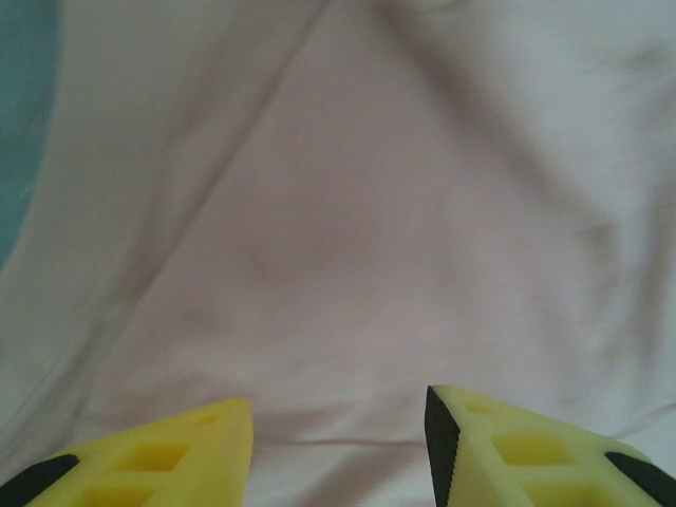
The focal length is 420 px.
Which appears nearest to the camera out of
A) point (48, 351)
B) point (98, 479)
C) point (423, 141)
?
point (98, 479)

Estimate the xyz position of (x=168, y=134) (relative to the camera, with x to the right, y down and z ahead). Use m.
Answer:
(-0.046, -0.033, 0.115)

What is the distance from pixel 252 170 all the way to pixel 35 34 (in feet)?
0.207

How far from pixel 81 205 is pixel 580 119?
167 mm

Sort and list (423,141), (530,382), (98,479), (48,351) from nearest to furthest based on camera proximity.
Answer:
(98,479) < (48,351) < (423,141) < (530,382)

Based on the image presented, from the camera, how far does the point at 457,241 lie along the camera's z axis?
0.142m

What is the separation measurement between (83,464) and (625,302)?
18.6 cm

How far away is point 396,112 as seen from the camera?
0.132 meters

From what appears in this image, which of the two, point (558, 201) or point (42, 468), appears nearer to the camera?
point (42, 468)

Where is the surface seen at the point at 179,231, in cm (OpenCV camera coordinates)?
(-4.4, -0.6, 11.8)

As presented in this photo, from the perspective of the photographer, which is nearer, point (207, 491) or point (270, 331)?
point (207, 491)

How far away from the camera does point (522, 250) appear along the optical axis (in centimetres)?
14.9

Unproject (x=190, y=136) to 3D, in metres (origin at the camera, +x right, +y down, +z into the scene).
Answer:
(-0.040, -0.033, 0.116)

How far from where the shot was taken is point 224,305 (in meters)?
0.123

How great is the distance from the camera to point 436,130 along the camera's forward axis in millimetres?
136

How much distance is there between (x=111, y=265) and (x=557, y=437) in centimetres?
11.1

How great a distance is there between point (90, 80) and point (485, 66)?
0.394 ft

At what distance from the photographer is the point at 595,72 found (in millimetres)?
150

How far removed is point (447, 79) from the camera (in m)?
0.135

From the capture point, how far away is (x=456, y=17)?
0.134 meters

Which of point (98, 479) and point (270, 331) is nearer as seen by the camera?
point (98, 479)

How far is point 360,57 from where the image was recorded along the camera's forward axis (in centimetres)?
12.7

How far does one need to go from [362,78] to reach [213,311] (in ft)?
0.275
